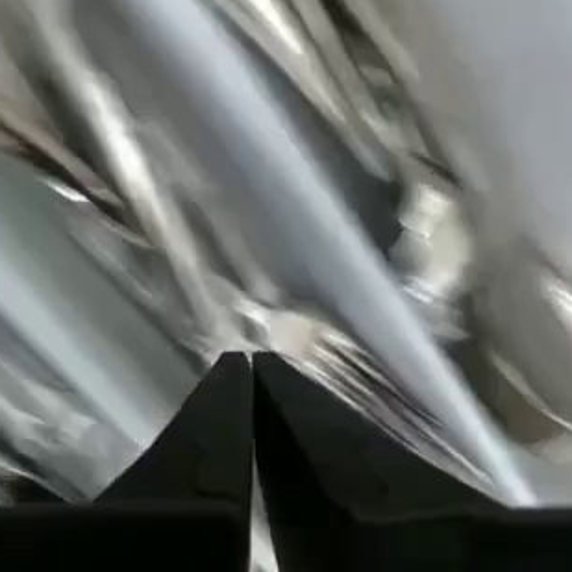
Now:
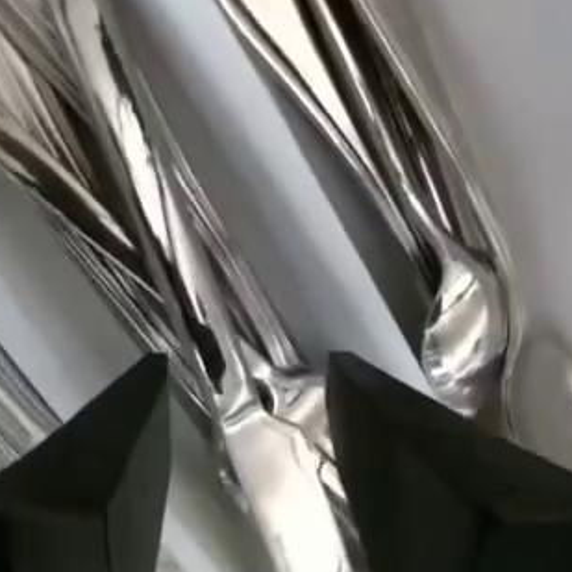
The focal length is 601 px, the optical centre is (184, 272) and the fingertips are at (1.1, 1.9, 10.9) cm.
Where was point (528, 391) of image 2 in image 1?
[506, 309]
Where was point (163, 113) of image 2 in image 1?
[138, 80]
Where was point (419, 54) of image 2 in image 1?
out of view
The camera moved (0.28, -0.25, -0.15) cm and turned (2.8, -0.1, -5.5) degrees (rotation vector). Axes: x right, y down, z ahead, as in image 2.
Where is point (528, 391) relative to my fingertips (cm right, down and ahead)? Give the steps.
Match in image 1: (506, 309)
Lens distortion: too large to triangulate
Depth ≈ 14.5 cm
Right of the camera = (x - centre x) × depth / focal length = (528 - 184) × 14.5 / 601 = 8.3 cm
Down from the camera = (y - centre y) × depth / focal length = (391 - 272) × 14.5 / 601 = 2.9 cm
From the fingertips = (right, down, depth) - fingertips = (8.3, 2.9, 14.5) - (1.1, 1.9, 10.9) = (7.2, 1.0, 3.6) cm
Between the fingers? no
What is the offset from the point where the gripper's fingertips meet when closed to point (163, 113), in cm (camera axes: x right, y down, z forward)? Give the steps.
Match in image 1: (138, 80)
Lens distortion: small
Corrected for the turn = (138, 80) rotated by (-2.8, 0.1, 5.5) degrees = (157, 108)
Shift in x = 157 - 163 = -6 px, too small to triangulate
Depth ≈ 12.0 cm
Right of the camera = (x - centre x) × depth / focal length = (163 - 184) × 12.0 / 601 = -0.4 cm
Down from the camera = (y - centre y) × depth / focal length = (113 - 272) × 12.0 / 601 = -3.2 cm
From the fingertips = (right, down, depth) - fingertips = (-0.4, -3.2, 12.0) - (1.1, 1.9, 10.9) = (-1.5, -5.1, 1.1) cm
Between the fingers? no
